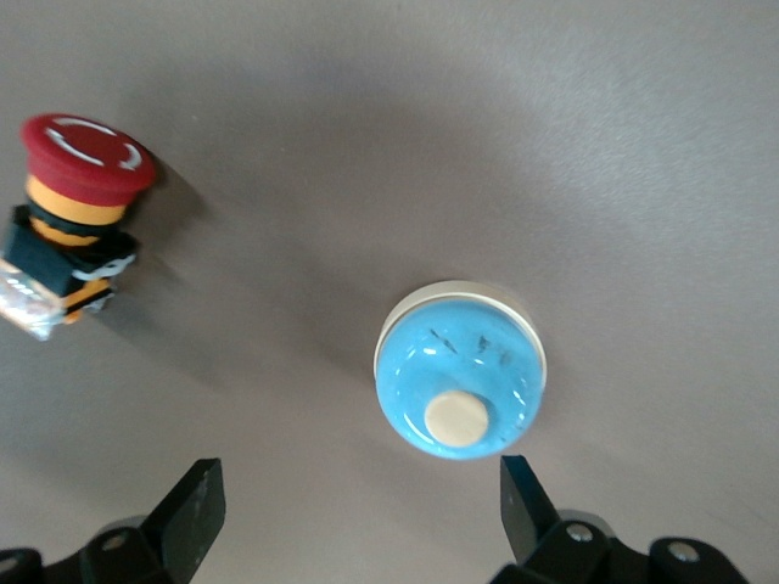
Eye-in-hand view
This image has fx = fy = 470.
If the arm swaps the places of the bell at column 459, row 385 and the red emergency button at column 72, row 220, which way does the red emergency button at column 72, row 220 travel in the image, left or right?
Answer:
right
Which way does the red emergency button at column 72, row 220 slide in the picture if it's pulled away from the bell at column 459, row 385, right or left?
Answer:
left
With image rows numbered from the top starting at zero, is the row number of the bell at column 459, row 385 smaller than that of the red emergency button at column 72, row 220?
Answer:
no
